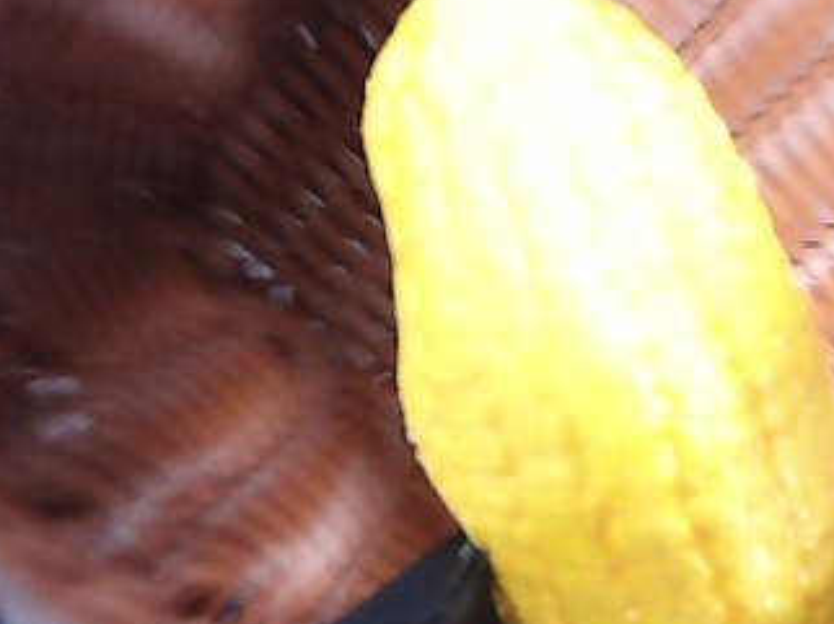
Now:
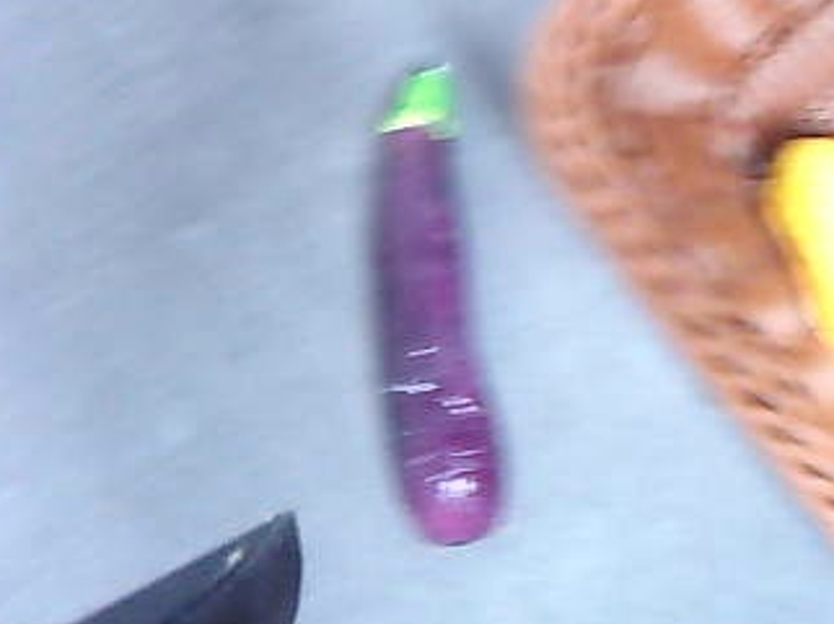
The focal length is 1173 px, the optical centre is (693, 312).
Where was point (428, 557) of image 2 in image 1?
out of view
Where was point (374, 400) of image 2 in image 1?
out of view
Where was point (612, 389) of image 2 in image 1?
hidden
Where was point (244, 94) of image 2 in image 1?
out of view
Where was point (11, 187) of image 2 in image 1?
out of view
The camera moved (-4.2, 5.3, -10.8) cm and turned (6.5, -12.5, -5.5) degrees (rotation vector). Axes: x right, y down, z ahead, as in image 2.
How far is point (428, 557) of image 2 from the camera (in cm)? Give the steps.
Same point in image 1: out of view, so can't triangulate
Estimated depth ≈ 41.0 cm
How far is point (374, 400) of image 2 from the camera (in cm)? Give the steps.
Same point in image 1: out of view, so can't triangulate
Estimated depth ≈ 41.7 cm
